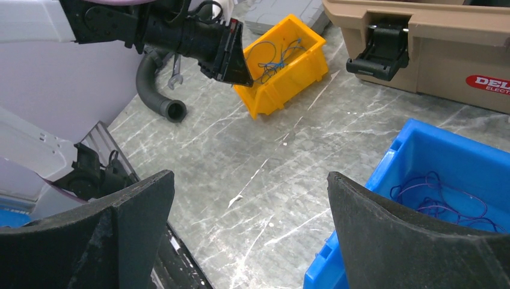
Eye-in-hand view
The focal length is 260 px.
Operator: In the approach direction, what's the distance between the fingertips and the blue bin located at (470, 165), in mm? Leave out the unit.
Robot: 73
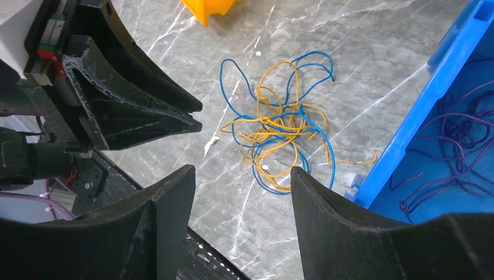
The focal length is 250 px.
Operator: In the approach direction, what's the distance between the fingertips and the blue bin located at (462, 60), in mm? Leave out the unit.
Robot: 46
